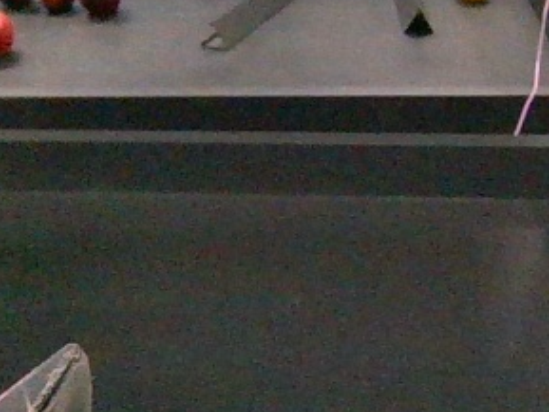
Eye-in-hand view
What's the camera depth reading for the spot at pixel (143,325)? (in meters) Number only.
0.705
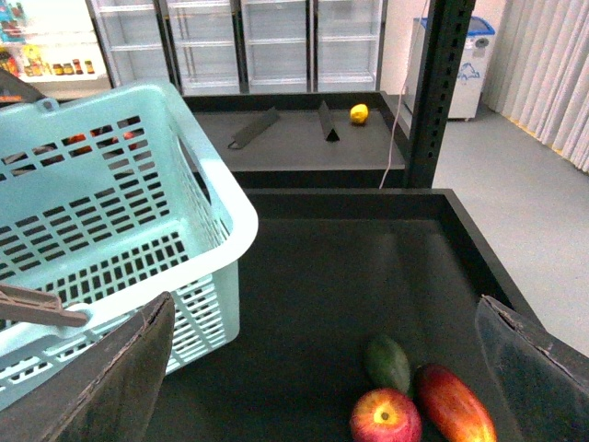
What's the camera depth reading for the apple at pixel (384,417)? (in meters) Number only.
0.410
